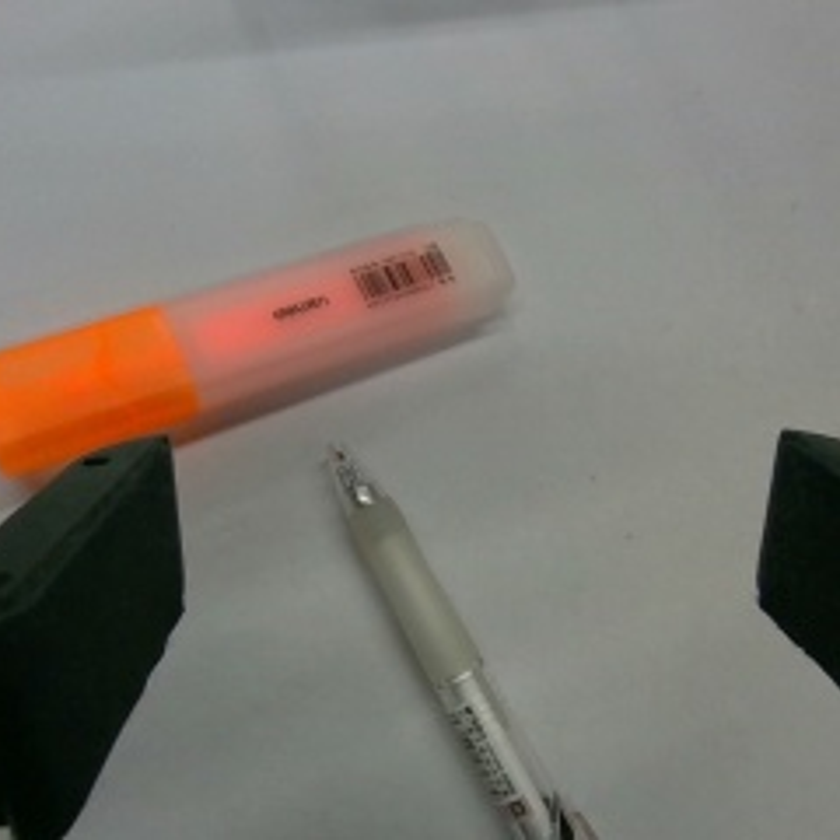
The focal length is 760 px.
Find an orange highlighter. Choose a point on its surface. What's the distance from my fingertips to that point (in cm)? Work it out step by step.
Where the fingertips would meet: pixel (477, 470), depth ~ 11.4 cm
Orange highlighter: pixel (229, 344), depth ~ 16.1 cm
Ahead = object depth - fingertip depth = 16.1 - 11.4 = 4.7 cm
Right of the fingertips ~ -4.8 cm
Down from the fingertips ~ -2.4 cm
Straight-line distance = sqrt(ahead**2 + right**2 + down**2) = sqrt(4.7**2 + (-4.8)**2 + (-2.4)**2) = 7.1 cm
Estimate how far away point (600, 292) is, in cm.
20.6
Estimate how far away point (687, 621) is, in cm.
17.8
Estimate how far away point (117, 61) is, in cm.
19.6
